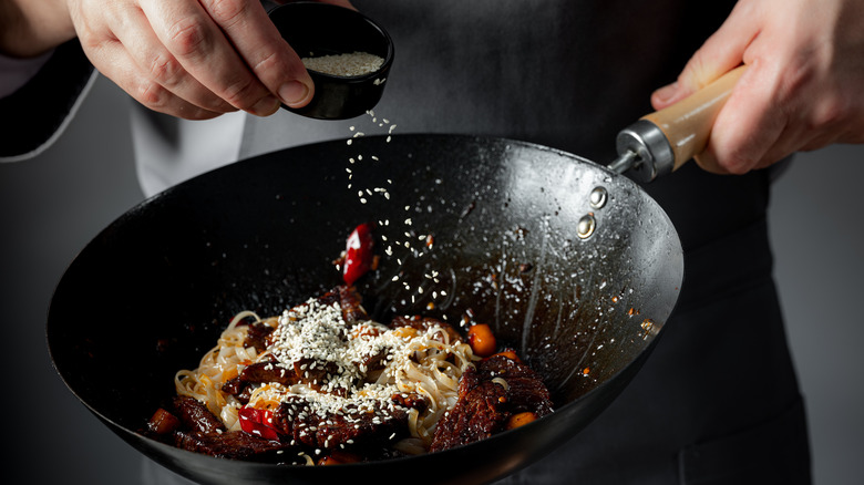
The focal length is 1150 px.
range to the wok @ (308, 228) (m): 0.616
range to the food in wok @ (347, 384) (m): 0.557
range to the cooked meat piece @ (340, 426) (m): 0.517
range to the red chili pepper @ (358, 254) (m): 0.616
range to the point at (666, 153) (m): 0.567
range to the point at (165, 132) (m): 0.698
